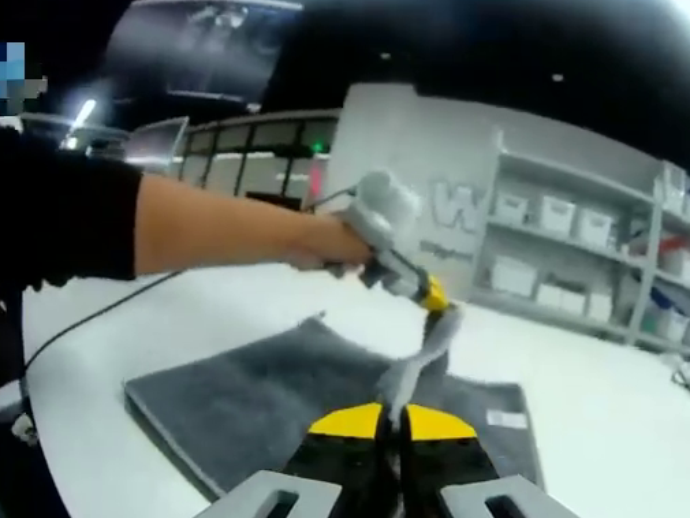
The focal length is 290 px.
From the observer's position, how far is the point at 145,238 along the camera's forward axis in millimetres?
199

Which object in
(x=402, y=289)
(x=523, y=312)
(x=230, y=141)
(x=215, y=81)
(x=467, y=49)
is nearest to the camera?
(x=402, y=289)

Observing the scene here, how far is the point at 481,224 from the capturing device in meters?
1.93

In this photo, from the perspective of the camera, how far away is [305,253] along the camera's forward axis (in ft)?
1.03

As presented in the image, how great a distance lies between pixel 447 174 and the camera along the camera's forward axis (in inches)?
103.80

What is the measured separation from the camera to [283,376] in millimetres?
301

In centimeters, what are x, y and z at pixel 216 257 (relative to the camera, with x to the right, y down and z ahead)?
(-12.1, -0.2, 25.4)

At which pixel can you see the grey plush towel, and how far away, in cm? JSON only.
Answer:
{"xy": [256, 391], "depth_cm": 25.7}

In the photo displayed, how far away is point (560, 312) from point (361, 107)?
108.97 inches

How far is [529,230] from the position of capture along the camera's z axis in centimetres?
178.0

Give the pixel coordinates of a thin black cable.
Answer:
(93, 316)

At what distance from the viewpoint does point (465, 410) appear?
294 mm

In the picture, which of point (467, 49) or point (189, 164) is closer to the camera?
point (467, 49)

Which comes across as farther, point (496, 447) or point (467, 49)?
point (467, 49)

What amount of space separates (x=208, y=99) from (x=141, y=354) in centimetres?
60.2

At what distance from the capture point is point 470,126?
8.305 ft

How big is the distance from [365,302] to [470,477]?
0.73 meters

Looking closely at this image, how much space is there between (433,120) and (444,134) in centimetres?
19.6

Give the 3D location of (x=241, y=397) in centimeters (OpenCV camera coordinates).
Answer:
(-10.3, 12.8, 24.2)
